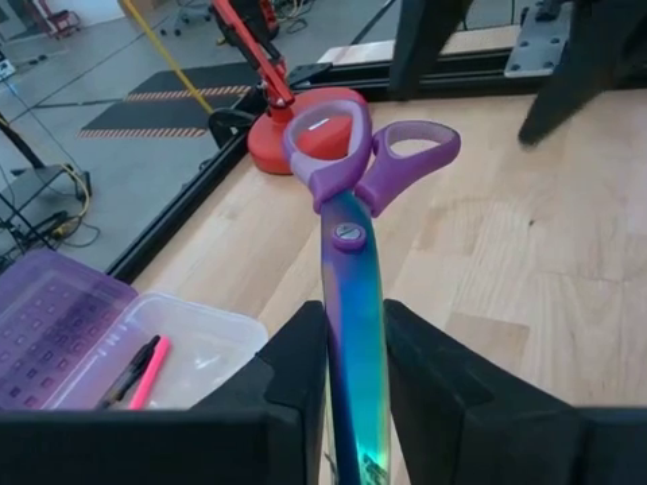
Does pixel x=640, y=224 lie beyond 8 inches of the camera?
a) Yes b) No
a
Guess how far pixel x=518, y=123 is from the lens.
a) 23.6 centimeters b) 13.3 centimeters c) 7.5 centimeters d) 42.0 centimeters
d
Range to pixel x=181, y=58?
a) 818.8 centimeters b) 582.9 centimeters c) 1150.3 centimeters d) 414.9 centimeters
d
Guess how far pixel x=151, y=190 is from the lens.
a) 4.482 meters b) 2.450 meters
b
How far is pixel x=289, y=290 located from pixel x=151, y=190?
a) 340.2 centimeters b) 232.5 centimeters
b
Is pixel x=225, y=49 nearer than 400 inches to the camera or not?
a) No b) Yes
b
